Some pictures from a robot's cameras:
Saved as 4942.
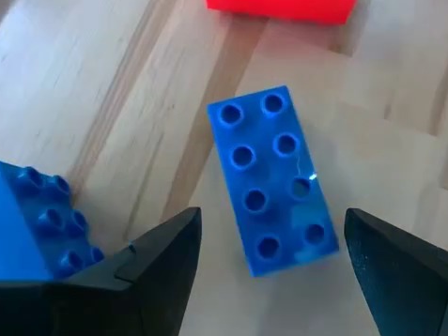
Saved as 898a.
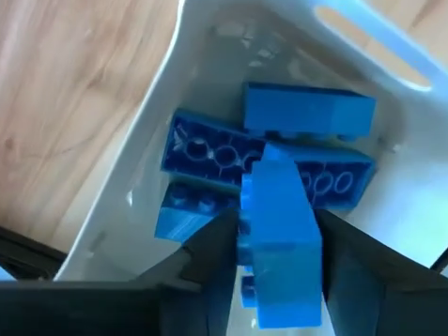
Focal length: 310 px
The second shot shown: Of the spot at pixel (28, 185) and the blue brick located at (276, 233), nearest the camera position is the blue brick located at (276, 233).
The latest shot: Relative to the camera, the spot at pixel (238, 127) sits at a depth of 6.7 in.
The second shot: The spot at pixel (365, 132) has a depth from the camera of 5.9 in.
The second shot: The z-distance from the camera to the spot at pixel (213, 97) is 7.3 in.
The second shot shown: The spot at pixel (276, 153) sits 6.1 in from the camera.
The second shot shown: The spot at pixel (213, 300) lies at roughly 2.6 in from the camera.
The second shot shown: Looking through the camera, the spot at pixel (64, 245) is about 9.0 in away.
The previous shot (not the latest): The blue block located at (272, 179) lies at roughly 4.1 in from the camera.
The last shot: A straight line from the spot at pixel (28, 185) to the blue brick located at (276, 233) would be 7.6 in long.
